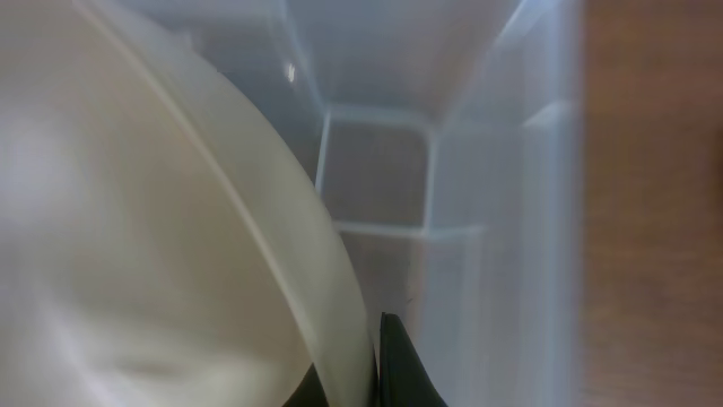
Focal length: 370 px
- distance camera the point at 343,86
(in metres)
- 0.235 metres
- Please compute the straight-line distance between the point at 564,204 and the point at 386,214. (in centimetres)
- 11.0 centimetres
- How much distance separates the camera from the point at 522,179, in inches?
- 9.1 inches
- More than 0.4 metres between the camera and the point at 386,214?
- no
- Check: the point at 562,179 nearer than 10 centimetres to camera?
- no
